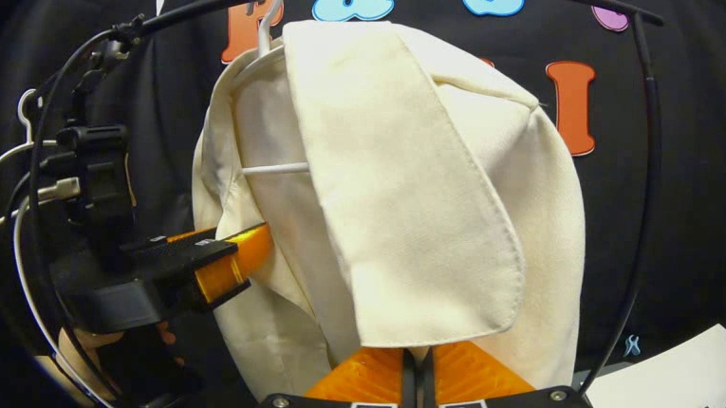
### depth of the surface at (271,95)
[cm]
21.2 centimeters

### How far is the surface at (450,212) located from the surface at (202,350) in cm?
112.6 centimeters

### Looking at this photo, what's the depth of the surface at (494,255) in cm?
9.8 centimeters

### From the camera's point of view, which is nearer: the surface at (450,212) or the surface at (249,96)?
the surface at (450,212)

### how far between the surface at (271,95) and the surface at (228,4)
[cm]
12.1 centimeters

### Can you tell if the surface at (202,350) is more than 180 centimeters away from the camera?
no

### How far is the surface at (228,4) from where the picture was taken in cm?
19.3 centimeters

### What's the depth to the surface at (203,2) in cm?
18.7 centimeters

